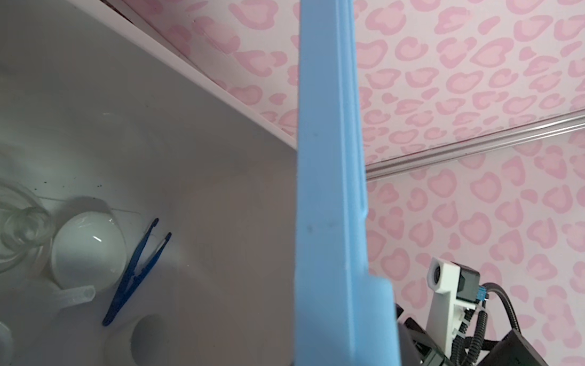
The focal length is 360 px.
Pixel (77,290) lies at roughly 0.358 m from the camera.
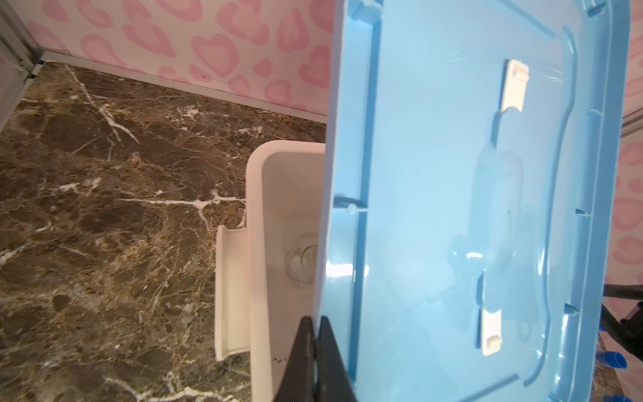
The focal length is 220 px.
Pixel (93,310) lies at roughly 0.263 m from the camera.
